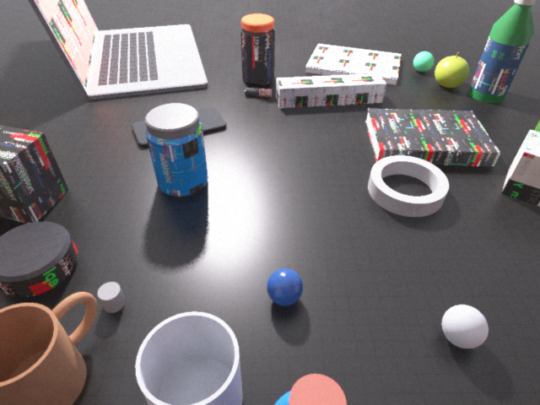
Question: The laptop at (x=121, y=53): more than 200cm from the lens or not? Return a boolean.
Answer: False

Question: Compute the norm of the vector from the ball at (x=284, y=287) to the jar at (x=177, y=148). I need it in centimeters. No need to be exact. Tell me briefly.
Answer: Looks like 21cm.

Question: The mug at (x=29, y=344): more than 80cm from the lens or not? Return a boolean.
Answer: False

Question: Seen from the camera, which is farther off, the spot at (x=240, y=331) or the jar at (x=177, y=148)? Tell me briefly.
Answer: It's the jar at (x=177, y=148).

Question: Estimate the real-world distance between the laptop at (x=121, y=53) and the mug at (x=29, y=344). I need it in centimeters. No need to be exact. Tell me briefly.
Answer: Looks like 68cm.

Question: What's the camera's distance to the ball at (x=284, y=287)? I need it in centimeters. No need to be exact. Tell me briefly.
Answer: 40cm, roughly.

